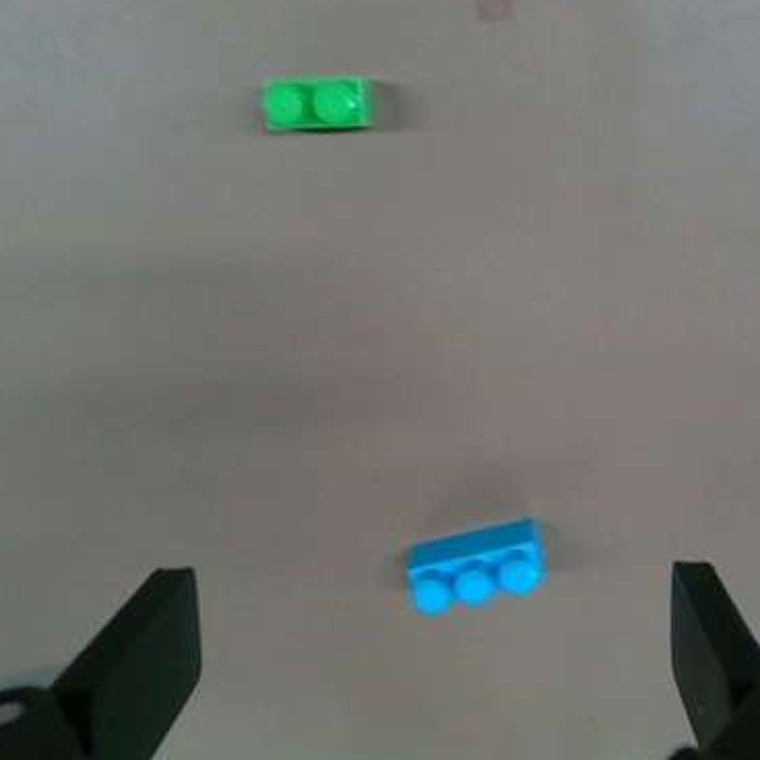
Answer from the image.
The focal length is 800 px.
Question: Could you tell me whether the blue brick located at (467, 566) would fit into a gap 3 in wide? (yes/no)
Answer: yes

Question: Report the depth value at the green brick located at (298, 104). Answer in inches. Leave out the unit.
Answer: 20

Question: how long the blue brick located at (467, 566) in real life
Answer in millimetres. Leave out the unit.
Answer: 95

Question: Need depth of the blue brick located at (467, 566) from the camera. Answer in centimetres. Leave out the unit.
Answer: 57

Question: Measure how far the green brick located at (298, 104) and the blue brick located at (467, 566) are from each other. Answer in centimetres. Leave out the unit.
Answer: 34

